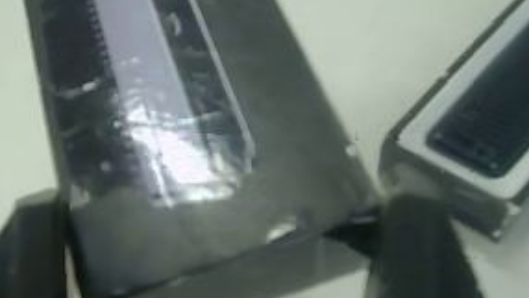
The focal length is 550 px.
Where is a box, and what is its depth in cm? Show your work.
Location: (209, 165)
Endpoints: (53, 141), (304, 57)
Size in the image = √((304 − 53)² + (141 − 57)²) = 265 px
True size ≈ 5.3 cm
Depth = focal length × true size ÷ size in the image = 550 × 5.3 ÷ 265 = 11.0 cm
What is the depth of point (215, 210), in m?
0.10
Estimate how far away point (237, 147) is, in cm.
10.3
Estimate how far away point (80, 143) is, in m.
0.11
